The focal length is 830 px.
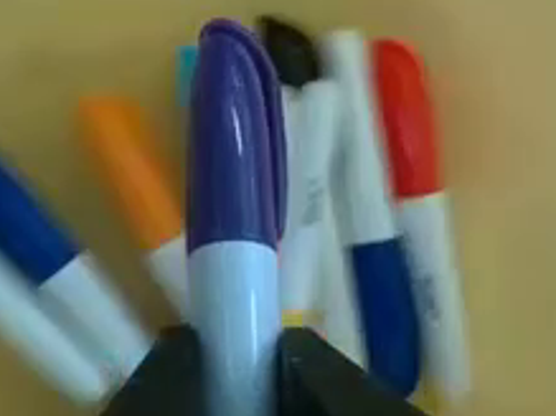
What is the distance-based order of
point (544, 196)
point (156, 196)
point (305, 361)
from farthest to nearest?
1. point (544, 196)
2. point (156, 196)
3. point (305, 361)

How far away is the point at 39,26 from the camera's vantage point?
196 millimetres

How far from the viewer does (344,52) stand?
0.200 metres

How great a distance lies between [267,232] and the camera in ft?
0.363

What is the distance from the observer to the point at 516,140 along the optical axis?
0.728 feet

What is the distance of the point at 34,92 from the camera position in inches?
7.69

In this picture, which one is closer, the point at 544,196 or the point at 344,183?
the point at 344,183

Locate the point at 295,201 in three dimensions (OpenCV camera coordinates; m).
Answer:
(0.003, -0.001, 0.186)

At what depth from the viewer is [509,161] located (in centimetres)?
22.1

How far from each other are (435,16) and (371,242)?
2.44 inches

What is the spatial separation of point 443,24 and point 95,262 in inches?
4.17

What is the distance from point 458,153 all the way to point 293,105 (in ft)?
0.166

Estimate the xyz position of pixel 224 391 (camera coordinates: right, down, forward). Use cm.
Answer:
(-0.6, 2.2, 9.7)

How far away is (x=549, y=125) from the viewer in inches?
8.81

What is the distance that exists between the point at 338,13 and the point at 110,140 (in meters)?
0.066

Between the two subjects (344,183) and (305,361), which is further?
(344,183)

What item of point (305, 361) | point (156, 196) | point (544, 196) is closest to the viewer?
point (305, 361)

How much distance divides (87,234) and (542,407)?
12.5cm

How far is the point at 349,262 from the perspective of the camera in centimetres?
19.9

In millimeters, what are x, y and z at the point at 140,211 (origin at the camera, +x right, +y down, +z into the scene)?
(-32, 1, 190)

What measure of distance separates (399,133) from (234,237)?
0.103 meters

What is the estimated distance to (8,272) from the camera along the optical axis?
18.3 centimetres

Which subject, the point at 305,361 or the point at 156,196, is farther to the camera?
the point at 156,196
